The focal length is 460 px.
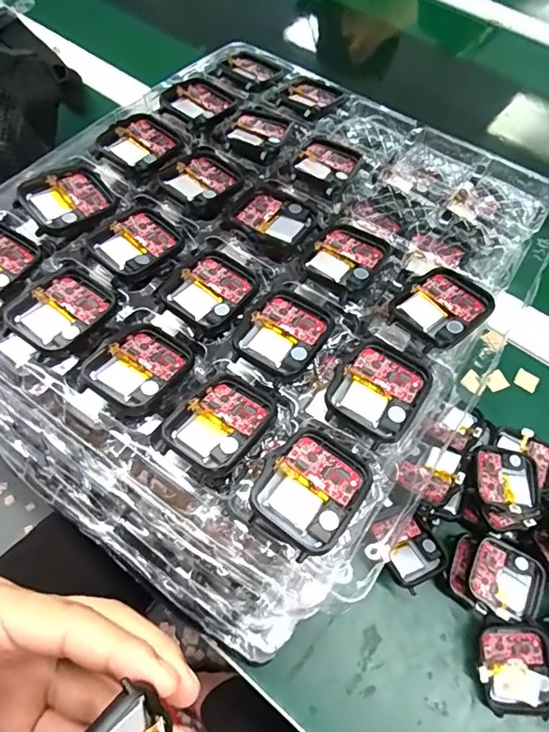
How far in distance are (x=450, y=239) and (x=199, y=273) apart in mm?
146

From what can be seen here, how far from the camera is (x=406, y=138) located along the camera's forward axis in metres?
0.307

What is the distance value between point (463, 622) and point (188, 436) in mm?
209

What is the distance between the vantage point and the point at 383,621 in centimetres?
27.1

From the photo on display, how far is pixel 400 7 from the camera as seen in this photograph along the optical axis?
3.718 ft

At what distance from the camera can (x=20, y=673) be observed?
19.1 centimetres

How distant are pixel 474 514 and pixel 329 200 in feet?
0.707

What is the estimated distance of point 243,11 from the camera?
1.034 m

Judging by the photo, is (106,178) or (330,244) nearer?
(330,244)

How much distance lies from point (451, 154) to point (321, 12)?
4.157 ft

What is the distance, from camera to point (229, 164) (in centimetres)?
27.5

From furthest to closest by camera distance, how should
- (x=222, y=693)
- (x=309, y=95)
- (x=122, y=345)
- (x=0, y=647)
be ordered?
1. (x=222, y=693)
2. (x=309, y=95)
3. (x=122, y=345)
4. (x=0, y=647)

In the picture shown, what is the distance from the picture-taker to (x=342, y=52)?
50.79 inches

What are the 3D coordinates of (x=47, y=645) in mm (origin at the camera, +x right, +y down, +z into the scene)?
(-85, 104, 170)

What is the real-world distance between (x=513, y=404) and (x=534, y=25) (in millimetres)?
556

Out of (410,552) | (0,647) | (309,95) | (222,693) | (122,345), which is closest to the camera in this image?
(0,647)

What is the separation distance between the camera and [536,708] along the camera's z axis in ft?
0.803

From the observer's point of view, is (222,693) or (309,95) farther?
(222,693)

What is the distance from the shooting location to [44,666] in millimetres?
193

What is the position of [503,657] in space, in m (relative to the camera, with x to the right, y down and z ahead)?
(0.127, 0.161, 0.253)

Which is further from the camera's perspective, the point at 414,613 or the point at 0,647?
the point at 414,613

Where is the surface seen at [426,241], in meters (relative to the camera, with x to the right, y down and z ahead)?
(0.088, -0.072, 0.265)

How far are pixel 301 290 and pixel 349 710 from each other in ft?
0.751
